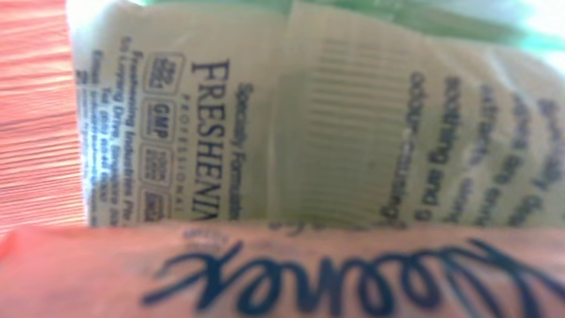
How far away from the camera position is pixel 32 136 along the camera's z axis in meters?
0.188

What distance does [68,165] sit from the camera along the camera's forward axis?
0.196 meters

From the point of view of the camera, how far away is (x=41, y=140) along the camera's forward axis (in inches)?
7.46

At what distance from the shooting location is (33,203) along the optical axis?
7.92 inches

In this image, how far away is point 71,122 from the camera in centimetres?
18.8

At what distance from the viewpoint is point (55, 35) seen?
17.2 centimetres

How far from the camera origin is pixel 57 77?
179 mm
